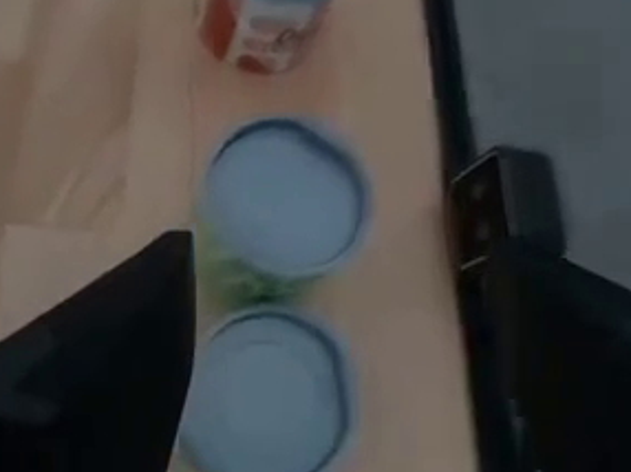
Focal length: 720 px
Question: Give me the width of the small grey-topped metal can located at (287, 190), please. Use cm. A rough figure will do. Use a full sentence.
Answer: The span of the small grey-topped metal can located at (287, 190) from edge to edge is 6 cm.

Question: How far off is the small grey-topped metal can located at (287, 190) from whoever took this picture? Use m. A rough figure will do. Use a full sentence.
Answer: In this image, the depth of the small grey-topped metal can located at (287, 190) is roughly 0.27 m.

